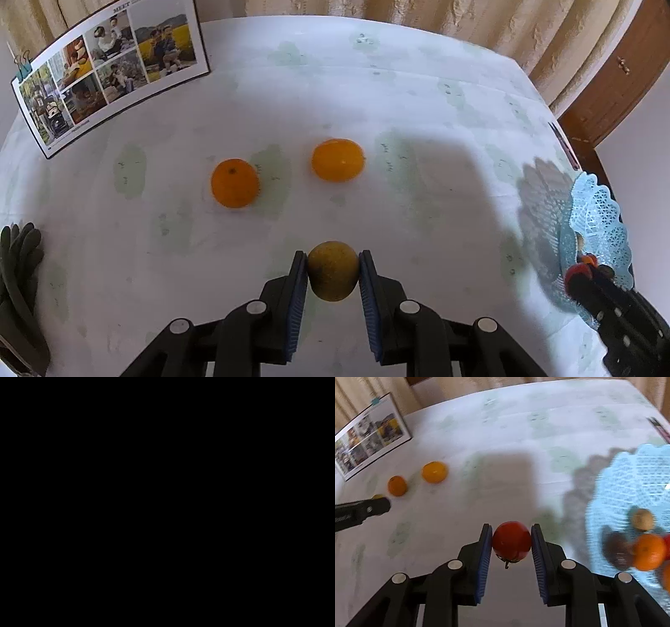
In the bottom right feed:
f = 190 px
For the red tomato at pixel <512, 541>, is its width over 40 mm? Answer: no
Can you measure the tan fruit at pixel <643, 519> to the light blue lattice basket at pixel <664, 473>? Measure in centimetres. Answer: roughly 7.7 cm
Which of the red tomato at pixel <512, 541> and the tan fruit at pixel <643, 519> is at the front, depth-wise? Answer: the red tomato
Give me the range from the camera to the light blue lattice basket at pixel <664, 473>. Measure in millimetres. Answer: roughly 177 mm
